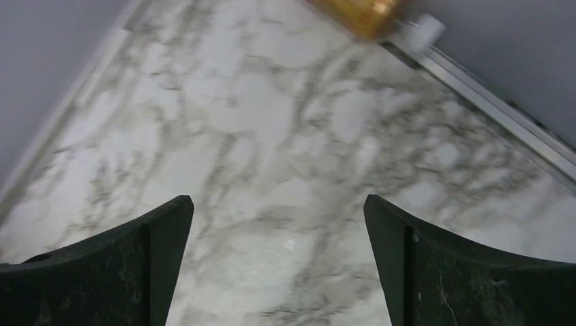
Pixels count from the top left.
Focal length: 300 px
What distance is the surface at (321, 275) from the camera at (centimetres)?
~30.3 centimetres
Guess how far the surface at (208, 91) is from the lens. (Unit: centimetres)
~33.8 centimetres
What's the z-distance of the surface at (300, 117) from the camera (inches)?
~12.3 inches
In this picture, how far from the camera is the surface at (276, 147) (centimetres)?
~31.7 centimetres
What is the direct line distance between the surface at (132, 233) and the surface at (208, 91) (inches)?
~10.6 inches
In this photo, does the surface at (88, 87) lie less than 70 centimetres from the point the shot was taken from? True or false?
true
